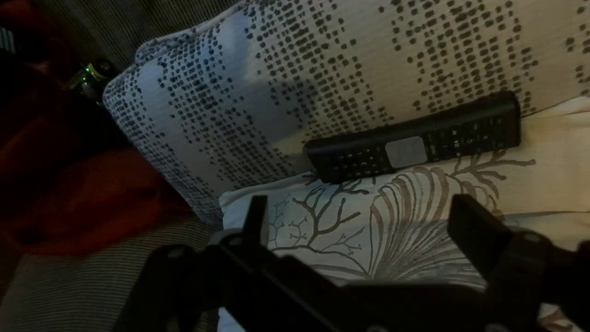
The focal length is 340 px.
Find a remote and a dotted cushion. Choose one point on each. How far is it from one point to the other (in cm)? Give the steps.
Remote: pixel (476, 128), depth ≈ 30.7 cm
Dotted cushion: pixel (297, 70), depth ≈ 31.1 cm
Difference in the image plane ≈ 17.1 cm
Depth difference = 31.1 - 30.7 = 0.4 cm
Straight-line distance = sqrt(difference in the image plane^2 + depth difference^2) = sqrt(17.1^2 + 0.4^2) = 17.1 cm
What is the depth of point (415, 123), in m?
0.322
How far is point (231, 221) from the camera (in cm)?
42.5
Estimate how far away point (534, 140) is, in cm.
30.1
